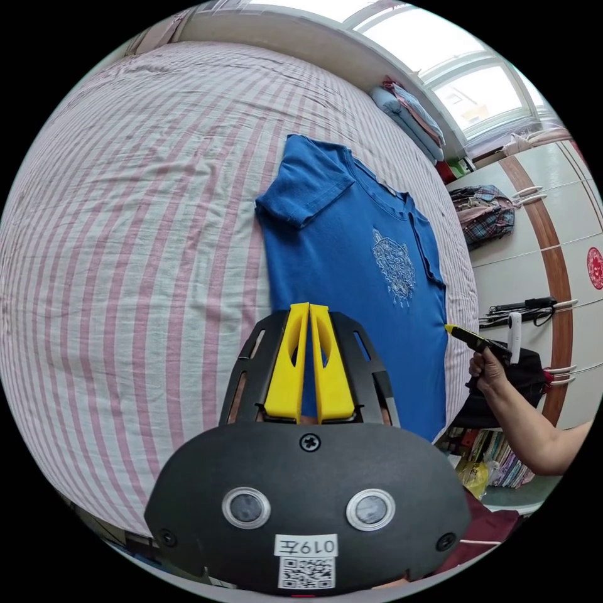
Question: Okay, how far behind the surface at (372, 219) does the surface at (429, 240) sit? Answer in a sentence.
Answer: The camera's distance to the surface at (429, 240) is greater than its distance to the surface at (372, 219) by 120 millimetres.

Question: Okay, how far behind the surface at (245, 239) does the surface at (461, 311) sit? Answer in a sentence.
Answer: The camera's distance to the surface at (461, 311) is greater than its distance to the surface at (245, 239) by 317 millimetres.

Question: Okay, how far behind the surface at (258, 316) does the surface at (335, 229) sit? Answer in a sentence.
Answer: The camera's distance to the surface at (335, 229) is greater than its distance to the surface at (258, 316) by 58 millimetres.

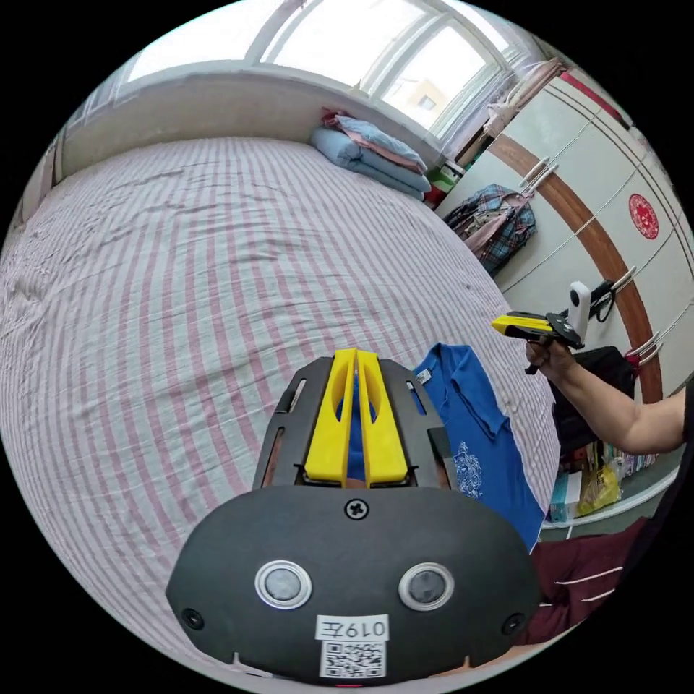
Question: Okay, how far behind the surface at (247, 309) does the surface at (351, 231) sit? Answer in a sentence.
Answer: The camera's distance to the surface at (351, 231) is greater than its distance to the surface at (247, 309) by 197 millimetres.

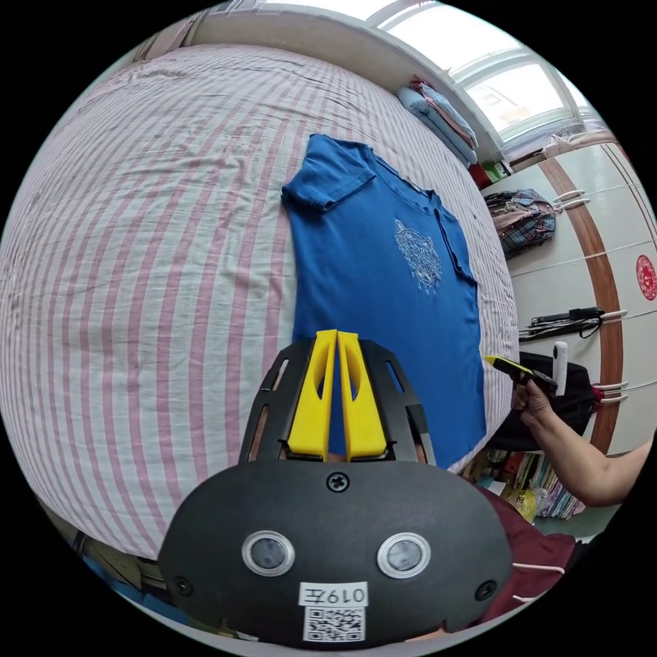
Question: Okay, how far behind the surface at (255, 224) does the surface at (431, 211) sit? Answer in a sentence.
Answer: The camera's distance to the surface at (431, 211) is greater than its distance to the surface at (255, 224) by 184 millimetres.

